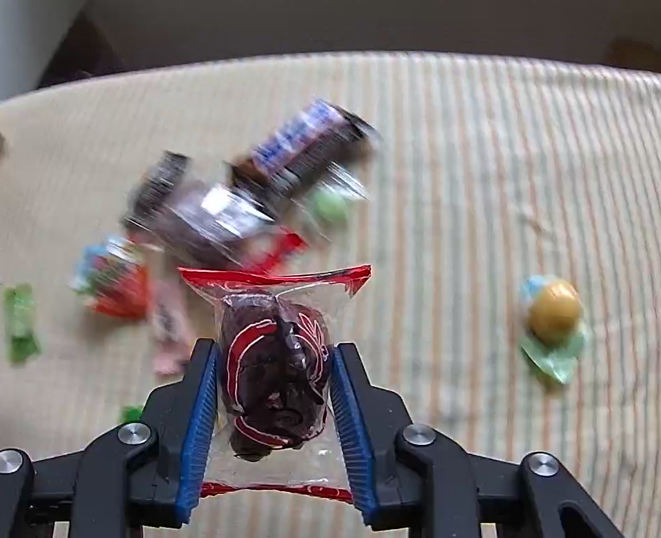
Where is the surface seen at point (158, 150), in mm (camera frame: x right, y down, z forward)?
(-105, -73, 237)

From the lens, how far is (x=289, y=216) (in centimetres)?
21.3

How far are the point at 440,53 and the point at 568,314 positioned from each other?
2.034 ft

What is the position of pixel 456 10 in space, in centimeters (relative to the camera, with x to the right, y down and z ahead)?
(21.5, -40.0, 55.8)

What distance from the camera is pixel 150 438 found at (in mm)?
71

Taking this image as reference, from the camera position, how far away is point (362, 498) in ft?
0.233

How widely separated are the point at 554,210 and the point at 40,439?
30.6 cm

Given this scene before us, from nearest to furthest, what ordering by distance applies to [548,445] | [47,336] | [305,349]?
[305,349] < [548,445] < [47,336]

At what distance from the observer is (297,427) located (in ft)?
0.322

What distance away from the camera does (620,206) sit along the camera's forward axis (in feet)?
0.650

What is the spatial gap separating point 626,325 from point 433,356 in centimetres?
10.7

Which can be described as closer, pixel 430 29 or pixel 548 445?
pixel 548 445

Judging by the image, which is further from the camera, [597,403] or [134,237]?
[134,237]

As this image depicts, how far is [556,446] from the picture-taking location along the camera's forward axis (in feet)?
0.536

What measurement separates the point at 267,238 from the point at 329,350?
9.4 centimetres

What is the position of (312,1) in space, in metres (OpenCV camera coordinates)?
(-0.015, -0.414, 0.565)

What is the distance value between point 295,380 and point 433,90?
202mm

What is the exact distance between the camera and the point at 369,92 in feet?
0.777

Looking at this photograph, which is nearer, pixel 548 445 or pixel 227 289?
pixel 227 289

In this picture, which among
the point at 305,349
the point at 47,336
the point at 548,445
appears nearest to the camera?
the point at 305,349

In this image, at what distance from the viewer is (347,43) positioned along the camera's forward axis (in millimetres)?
642

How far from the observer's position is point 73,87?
0.270 meters

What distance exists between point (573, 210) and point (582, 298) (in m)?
0.048
